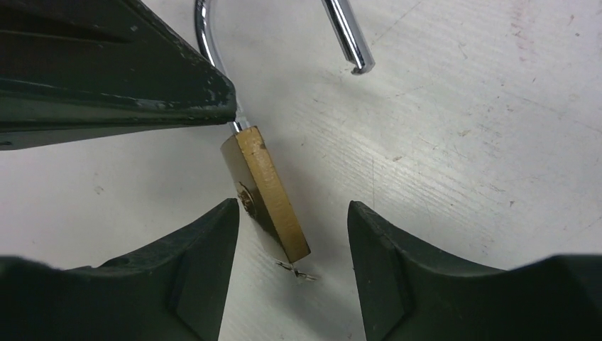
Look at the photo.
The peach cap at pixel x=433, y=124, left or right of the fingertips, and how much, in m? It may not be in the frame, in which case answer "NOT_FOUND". NOT_FOUND
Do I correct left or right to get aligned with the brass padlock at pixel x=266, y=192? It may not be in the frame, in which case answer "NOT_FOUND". That's left.
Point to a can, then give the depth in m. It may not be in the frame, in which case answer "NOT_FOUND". NOT_FOUND
